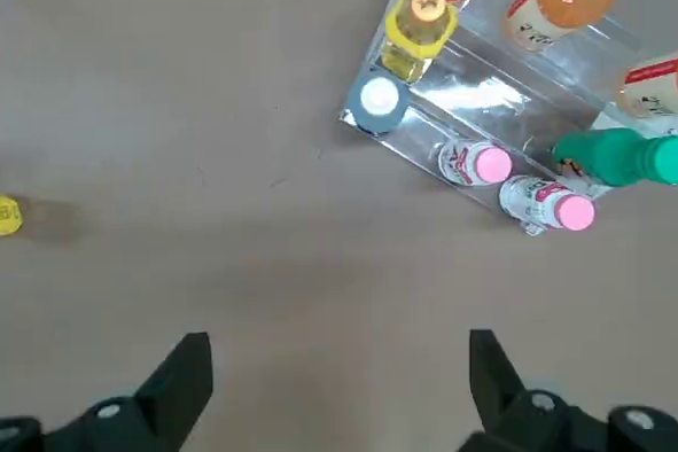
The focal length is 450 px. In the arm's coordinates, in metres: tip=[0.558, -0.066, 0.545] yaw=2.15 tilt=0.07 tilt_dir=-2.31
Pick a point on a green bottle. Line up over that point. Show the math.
Green bottle: pixel (608, 156)
Spot straight below the gripper: (370, 195)
Gap right in the picture ≈ 0.255 m
Gap up in the picture ≈ 0.059 m
Picture right, in the arm's axes = (cos(yaw), sin(yaw)) = (cos(2.15), sin(2.15)) = (-0.547, 0.837)
Picture up, in the arm's axes = (-sin(yaw), cos(yaw)) = (-0.837, -0.547)
Move = gap right × picture right + gap up × picture up = 0.255 × (-0.547, 0.837) + 0.059 × (-0.837, -0.547) = (-0.189, 0.181) m
New position = tip + move = (0.558, -0.066) + (-0.189, 0.181) = (0.369, 0.115) m
Length of the move = √((-0.189)² + 0.181²) = 0.262 m
Lined up before the move (within 0.02 m)? 0.262 ≥ 0.02, so no
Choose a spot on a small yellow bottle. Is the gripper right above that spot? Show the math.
Small yellow bottle: pixel (421, 21)
Spot straight below the gripper: (370, 195)
Gap right in the picture ≈ 0.049 m
Gap up in the picture ≈ 0.176 m
Picture right, in the arm's axes = (cos(yaw), sin(yaw)) = (cos(2.15), sin(2.15)) = (-0.547, 0.837)
Picture up, in the arm's axes = (-sin(yaw), cos(yaw)) = (-0.837, -0.547)
Move = gap right × picture right + gap up × picture up = 0.049 × (-0.547, 0.837) + 0.176 × (-0.837, -0.547) = (-0.174, -0.055) m
New position = tip + move = (0.558, -0.066) + (-0.174, -0.055) = (0.384, -0.121) m
Length of the move = √((-0.174)² + (-0.055)²) = 0.182 m
Lined up (within 0.02 m)? 0.182 ≥ 0.02, so no
